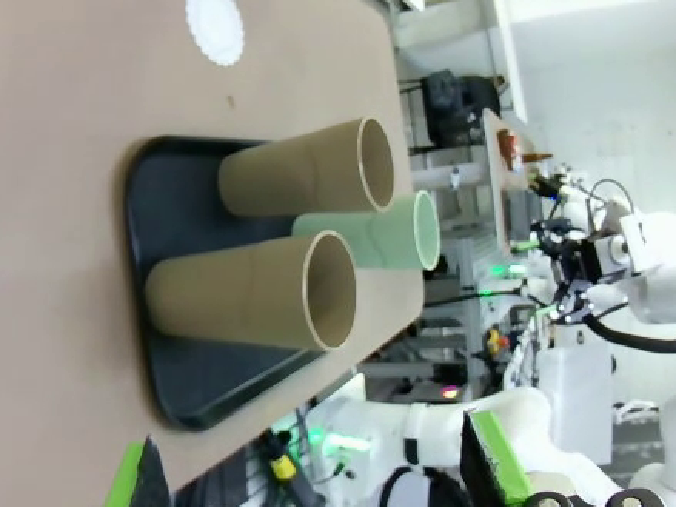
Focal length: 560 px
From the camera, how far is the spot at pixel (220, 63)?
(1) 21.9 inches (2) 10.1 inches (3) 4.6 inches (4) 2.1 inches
(1)
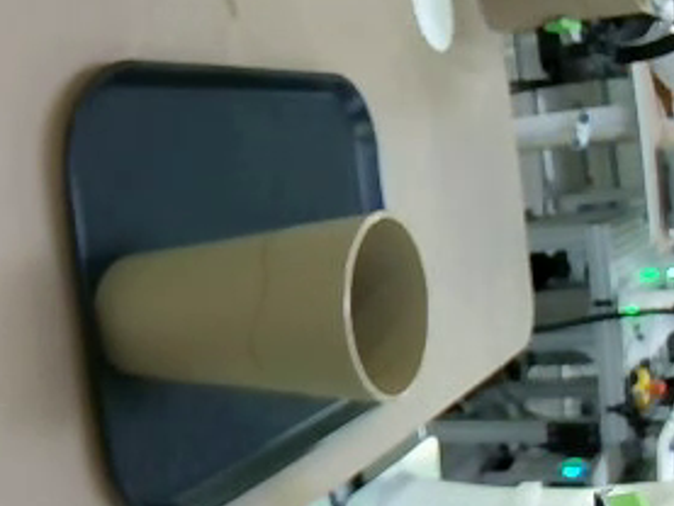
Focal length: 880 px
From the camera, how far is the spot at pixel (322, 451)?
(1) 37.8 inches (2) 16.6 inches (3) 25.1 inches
(3)
